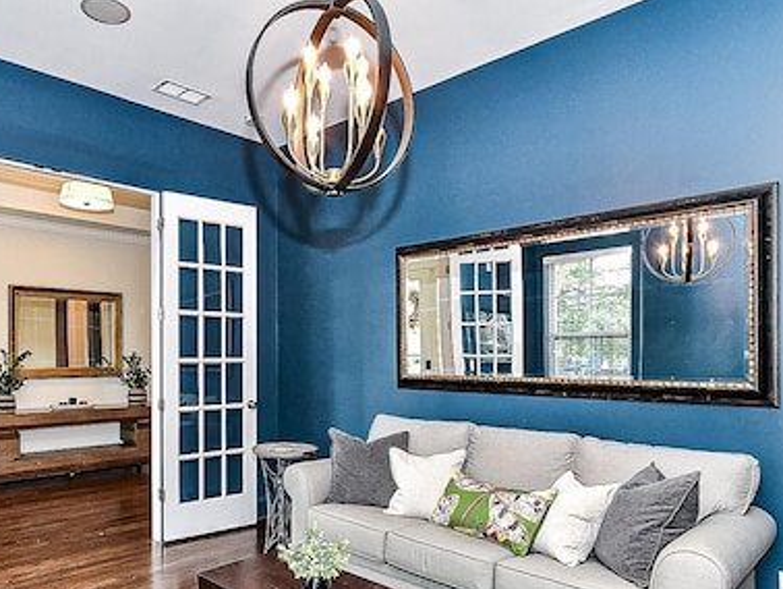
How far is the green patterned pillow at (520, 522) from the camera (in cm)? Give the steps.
Edges: (488, 499), (555, 499)
Actual span: about 28.6 cm
Span in the image = 555 - 488 = 67 px
Focal length: about 630 px
Depth = focal length * actual span / span in the image = 630 * 28.6 / 67 = 268.9 cm
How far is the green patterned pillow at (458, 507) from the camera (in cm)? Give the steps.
Edges: (437, 502), (489, 517)
Actual span: about 25.3 cm
Span in the image = sqrt((489 - 437)^2 + (517 - 502)^2) = 54 px
Depth = focal length * actual span / span in the image = 630 * 25.3 / 54 = 295.2 cm
